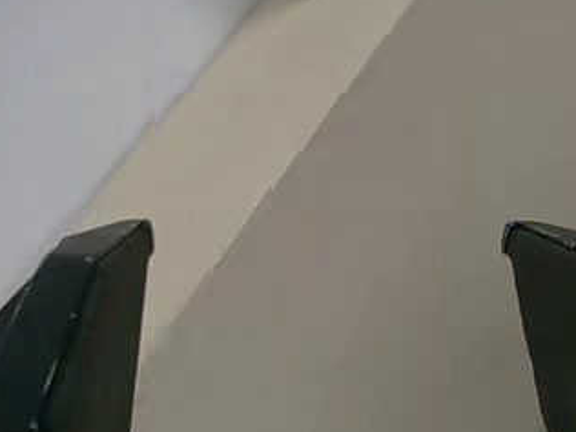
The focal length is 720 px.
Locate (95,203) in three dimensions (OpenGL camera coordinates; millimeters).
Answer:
(-168, 11, -626)

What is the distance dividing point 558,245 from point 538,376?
1.8 centimetres

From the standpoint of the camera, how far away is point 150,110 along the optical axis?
650 millimetres

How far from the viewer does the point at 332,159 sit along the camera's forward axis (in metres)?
0.44

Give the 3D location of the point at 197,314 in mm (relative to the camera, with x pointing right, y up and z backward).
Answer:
(-52, -57, -416)

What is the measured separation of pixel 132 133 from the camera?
0.64m

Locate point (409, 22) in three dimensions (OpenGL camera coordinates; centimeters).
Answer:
(8.4, 13.4, -49.1)

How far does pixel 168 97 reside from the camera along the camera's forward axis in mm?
661

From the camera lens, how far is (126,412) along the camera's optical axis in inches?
3.23

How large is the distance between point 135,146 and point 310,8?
0.20m

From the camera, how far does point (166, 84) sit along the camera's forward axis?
2.161 feet

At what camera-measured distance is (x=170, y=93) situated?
662 millimetres

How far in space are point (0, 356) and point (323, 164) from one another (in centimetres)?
37.8

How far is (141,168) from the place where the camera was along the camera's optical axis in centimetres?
61.8

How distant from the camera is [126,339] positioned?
84 mm
